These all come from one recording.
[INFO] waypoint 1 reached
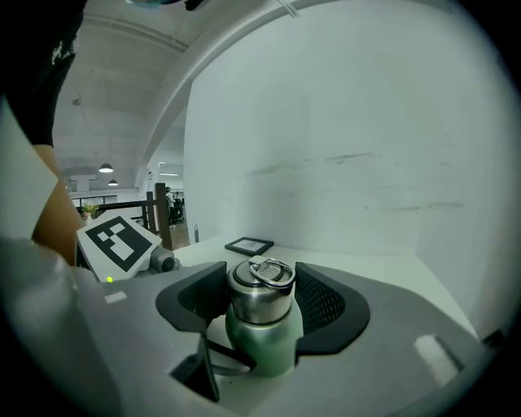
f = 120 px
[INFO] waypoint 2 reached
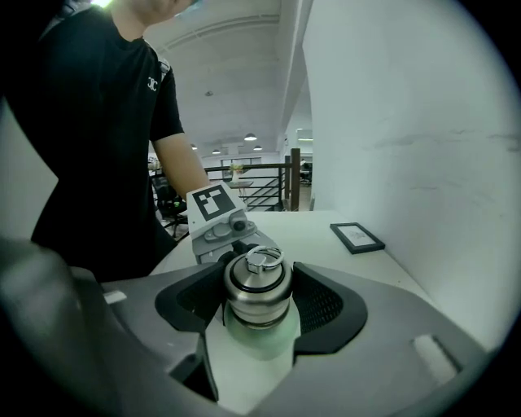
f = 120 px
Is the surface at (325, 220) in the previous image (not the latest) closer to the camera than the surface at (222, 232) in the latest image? no
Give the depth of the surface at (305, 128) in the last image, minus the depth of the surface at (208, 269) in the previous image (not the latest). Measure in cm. 378.6 cm
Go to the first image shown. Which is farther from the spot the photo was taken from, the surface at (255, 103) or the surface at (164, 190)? the surface at (164, 190)
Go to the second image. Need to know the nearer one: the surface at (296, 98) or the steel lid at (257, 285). the steel lid at (257, 285)
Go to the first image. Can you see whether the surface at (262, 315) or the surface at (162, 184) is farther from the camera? the surface at (162, 184)
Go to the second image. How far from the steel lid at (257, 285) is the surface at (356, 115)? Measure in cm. 55.7 cm
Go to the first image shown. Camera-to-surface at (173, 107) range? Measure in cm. 107.5 cm
